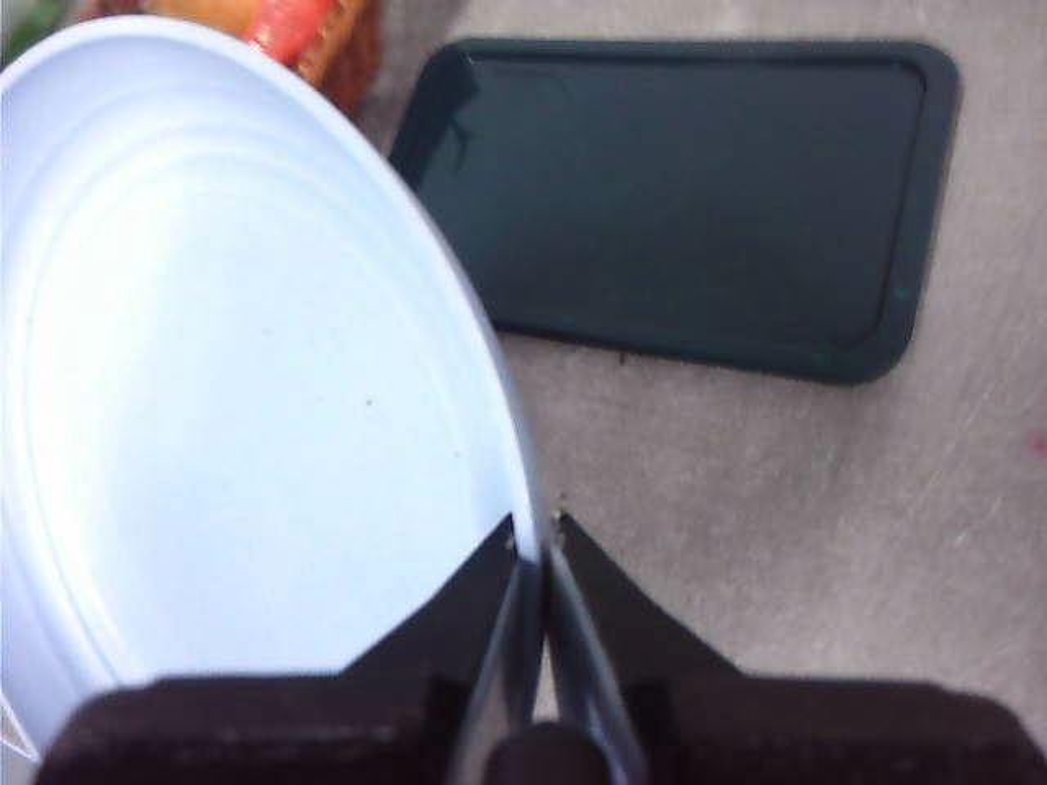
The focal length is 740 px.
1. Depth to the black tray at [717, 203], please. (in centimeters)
About 33.6 cm
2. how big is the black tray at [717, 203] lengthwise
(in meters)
About 0.270 m
